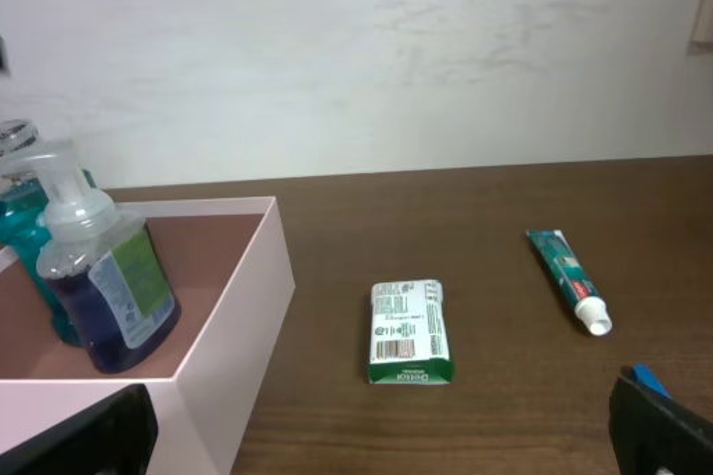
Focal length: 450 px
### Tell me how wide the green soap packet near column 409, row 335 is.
Approximately 51 millimeters

